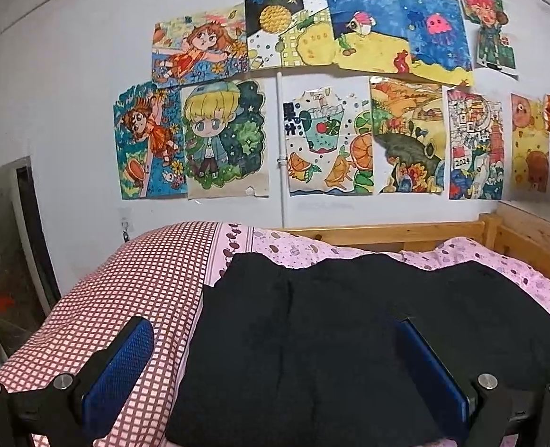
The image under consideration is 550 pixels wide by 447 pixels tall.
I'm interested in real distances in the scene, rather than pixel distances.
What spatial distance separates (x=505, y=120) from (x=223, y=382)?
1170mm

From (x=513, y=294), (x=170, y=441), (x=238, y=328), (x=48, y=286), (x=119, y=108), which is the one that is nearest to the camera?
(x=170, y=441)

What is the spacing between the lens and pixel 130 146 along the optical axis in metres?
0.86

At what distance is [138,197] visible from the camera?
0.91 m

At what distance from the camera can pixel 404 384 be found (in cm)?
22.6

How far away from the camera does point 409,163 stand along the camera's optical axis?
2.766 ft

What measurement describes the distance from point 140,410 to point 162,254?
27.8cm

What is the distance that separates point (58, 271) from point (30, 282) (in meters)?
0.16

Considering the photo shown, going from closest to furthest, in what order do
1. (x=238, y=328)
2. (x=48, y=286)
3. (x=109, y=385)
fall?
(x=109, y=385), (x=238, y=328), (x=48, y=286)

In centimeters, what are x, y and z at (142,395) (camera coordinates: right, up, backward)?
(-13.9, -17.7, -24.4)

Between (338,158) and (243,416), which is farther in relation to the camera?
(338,158)

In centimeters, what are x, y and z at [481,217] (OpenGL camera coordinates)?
(72.0, 2.8, -83.8)

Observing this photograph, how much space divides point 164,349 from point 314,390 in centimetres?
17.9

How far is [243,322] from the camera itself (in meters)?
0.30

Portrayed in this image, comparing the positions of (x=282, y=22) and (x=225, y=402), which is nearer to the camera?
(x=225, y=402)

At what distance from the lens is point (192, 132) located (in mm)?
844

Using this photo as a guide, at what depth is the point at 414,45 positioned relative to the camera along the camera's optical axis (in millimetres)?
734

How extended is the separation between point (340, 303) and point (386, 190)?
2.071ft

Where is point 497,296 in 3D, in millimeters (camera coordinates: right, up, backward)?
(337, -106, -338)

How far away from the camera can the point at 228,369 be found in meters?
0.25

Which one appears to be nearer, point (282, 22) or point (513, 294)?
point (513, 294)

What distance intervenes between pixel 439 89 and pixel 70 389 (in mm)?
1046

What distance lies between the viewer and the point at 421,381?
0.08 meters
